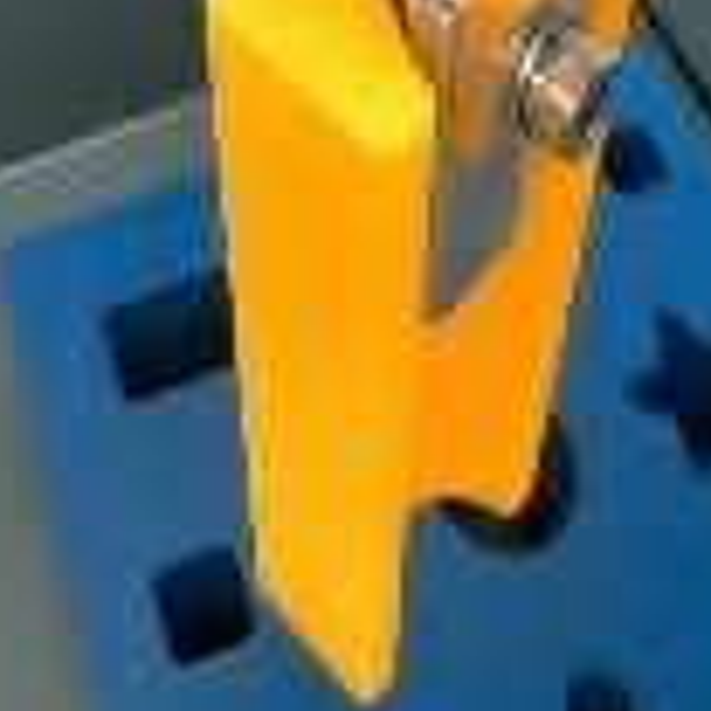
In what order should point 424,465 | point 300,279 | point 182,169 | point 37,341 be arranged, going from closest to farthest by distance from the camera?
point 300,279
point 424,465
point 37,341
point 182,169

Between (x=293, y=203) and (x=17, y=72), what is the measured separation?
0.301 m

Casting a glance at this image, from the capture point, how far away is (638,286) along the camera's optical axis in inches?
13.27

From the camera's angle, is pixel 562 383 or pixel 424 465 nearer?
pixel 424 465

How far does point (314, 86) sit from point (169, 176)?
307 mm

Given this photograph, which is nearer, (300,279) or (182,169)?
(300,279)

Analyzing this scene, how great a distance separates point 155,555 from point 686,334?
0.168 metres

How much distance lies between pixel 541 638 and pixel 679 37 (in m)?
0.248

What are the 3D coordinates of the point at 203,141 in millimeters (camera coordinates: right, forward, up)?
(-60, 423, 63)

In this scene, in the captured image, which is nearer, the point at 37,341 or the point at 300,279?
the point at 300,279

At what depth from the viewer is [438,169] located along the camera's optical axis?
0.401ft

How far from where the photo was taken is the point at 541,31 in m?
0.112

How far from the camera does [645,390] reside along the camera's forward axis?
32.6 centimetres

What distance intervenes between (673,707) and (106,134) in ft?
0.879

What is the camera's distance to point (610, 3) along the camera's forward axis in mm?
134

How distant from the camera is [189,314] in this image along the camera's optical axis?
13.32 inches

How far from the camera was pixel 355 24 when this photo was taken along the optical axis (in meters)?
0.119

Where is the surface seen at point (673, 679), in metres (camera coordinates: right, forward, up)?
(0.082, 0.277, -0.063)

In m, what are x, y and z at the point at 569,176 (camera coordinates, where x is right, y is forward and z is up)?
(0.030, 0.154, 0.019)

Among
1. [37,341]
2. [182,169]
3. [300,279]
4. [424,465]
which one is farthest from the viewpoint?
[182,169]

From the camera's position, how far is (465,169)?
4.91 inches

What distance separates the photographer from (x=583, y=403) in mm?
316

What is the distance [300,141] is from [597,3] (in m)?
0.040
